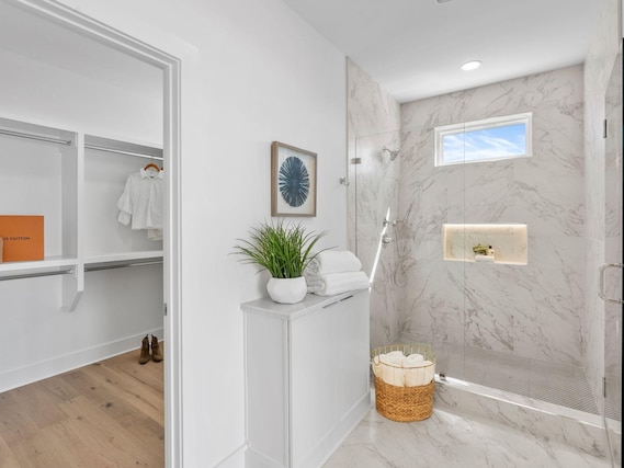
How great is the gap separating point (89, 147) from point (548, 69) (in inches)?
148

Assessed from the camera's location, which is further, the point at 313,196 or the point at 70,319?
the point at 70,319

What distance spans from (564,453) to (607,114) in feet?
5.50

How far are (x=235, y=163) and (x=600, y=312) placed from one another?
7.12 feet

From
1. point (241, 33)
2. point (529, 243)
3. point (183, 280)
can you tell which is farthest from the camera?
point (529, 243)

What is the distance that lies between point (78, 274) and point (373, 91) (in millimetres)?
2814

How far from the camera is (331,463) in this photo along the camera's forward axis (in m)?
1.80

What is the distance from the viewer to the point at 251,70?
5.96 feet

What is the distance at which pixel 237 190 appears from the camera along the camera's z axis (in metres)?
1.74

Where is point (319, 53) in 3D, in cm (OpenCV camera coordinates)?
(5, -123, 241)

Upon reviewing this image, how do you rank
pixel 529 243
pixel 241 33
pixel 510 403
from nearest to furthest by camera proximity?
pixel 241 33, pixel 510 403, pixel 529 243

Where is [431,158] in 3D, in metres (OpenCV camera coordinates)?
(0.87, -0.55, 2.61)

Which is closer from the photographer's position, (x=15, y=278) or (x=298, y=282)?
(x=298, y=282)

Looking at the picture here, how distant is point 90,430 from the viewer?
1988 millimetres

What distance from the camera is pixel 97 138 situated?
105 inches

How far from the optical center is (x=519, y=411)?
2.08m

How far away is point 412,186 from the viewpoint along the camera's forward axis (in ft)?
8.83

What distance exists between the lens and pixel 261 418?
1713 millimetres

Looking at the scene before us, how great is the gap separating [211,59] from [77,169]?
1617 mm

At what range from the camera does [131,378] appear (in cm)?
265

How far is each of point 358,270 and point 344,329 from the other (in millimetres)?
393

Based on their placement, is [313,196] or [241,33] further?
[313,196]

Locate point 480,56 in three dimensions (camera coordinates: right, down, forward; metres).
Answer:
(1.29, -1.36, 2.77)
